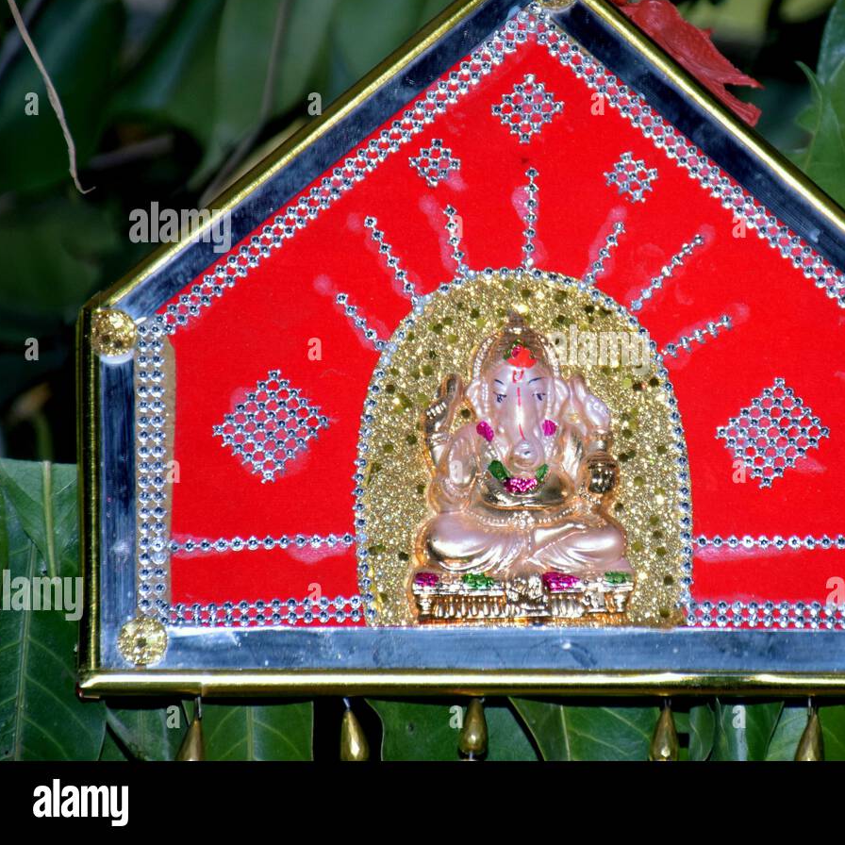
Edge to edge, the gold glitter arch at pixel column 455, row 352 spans 8.3 cm.
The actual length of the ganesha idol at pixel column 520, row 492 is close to 7.6 cm.
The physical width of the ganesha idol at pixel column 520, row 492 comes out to 4.7 cm.
